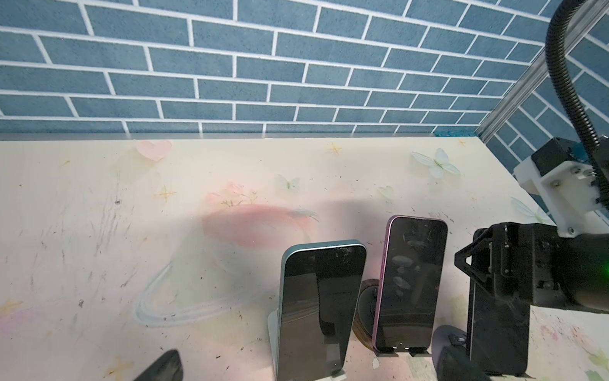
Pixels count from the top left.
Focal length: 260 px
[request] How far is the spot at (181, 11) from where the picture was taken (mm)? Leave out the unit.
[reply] 362
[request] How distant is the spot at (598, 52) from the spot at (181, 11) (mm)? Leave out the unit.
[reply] 775
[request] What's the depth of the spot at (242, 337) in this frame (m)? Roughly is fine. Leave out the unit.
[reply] 0.29
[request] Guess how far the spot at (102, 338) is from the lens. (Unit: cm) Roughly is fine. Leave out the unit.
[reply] 27
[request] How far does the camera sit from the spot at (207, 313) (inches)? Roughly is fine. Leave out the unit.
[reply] 12
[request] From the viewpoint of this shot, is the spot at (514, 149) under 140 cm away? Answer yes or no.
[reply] Yes
